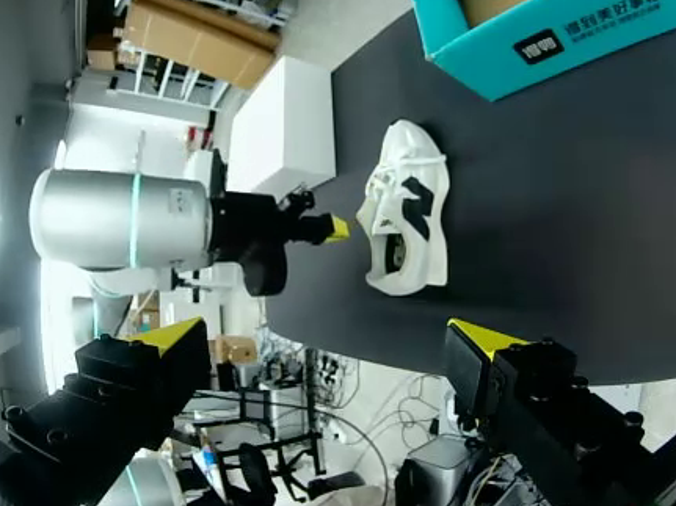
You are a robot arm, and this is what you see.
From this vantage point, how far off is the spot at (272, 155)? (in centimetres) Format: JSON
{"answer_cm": 71.3}

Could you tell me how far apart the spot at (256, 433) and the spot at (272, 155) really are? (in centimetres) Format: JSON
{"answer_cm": 250.5}

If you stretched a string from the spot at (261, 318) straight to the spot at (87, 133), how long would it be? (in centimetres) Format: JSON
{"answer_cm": 379.4}

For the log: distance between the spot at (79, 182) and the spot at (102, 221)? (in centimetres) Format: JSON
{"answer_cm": 4.7}

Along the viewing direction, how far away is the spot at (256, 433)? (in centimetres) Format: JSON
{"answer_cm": 243.2}

